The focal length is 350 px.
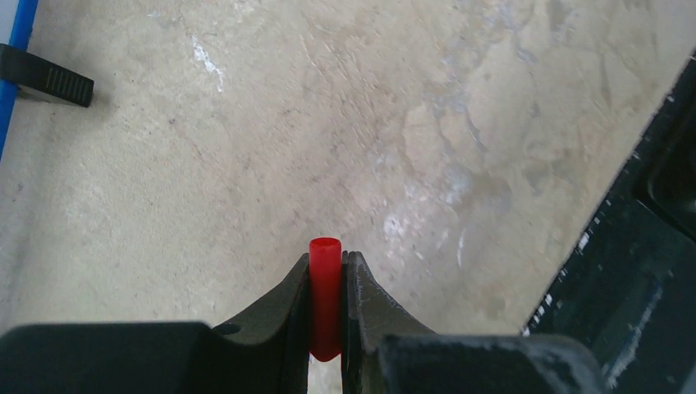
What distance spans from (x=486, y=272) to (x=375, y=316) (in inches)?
5.63

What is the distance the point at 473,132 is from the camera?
0.203 m

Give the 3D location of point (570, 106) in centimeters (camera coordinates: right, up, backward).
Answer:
(13.4, 5.8, -21.6)

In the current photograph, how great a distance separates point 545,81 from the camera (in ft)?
0.697

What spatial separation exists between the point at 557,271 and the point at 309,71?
0.611 feet

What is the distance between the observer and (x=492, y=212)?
20.4 centimetres

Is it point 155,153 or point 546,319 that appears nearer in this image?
point 155,153

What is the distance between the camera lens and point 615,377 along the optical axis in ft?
0.698

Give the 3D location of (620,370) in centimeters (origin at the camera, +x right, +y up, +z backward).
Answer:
(16.4, -10.4, -21.4)

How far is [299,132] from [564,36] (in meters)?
0.174

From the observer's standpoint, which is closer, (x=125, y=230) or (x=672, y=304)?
(x=125, y=230)

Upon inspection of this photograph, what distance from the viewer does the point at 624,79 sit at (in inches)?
8.82

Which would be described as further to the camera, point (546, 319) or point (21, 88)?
point (546, 319)

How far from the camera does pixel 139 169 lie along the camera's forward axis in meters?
0.168

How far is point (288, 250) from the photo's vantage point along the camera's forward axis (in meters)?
0.181

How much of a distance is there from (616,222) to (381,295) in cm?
20.1

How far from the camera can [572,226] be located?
21.5cm
